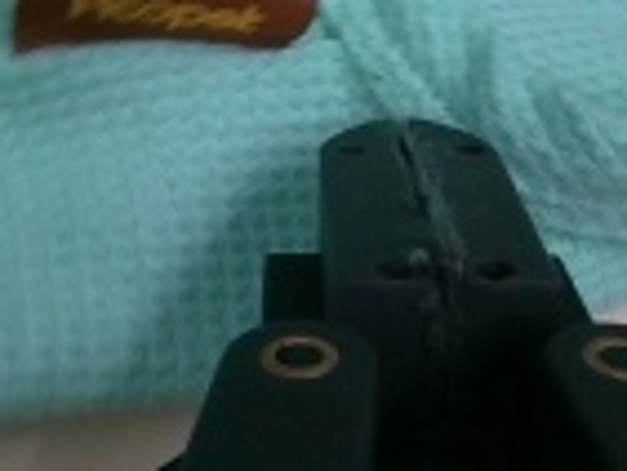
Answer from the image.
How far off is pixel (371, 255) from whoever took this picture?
About 8.0 cm.
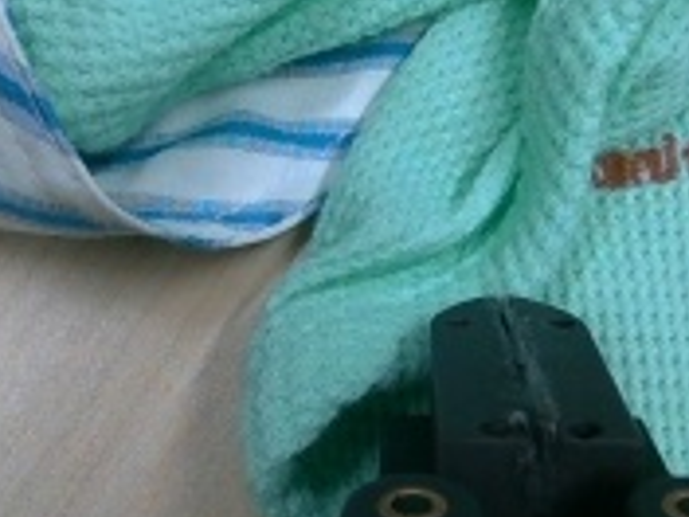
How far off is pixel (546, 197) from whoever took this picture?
About 9.8 cm.
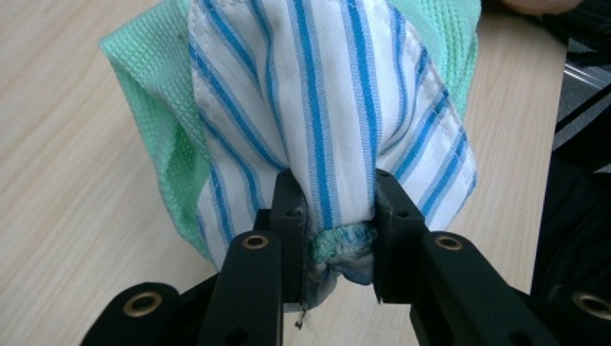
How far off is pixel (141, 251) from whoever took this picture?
About 20.0 cm.
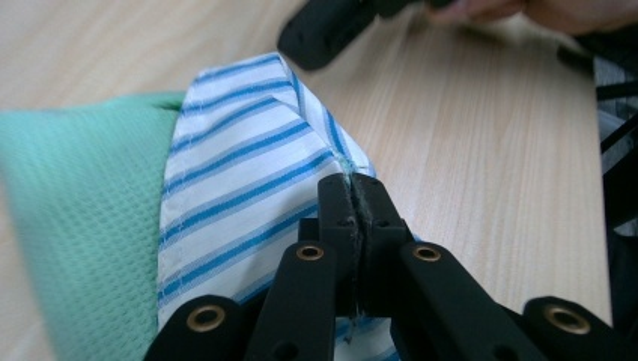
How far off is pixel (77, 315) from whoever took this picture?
About 11.7 cm.
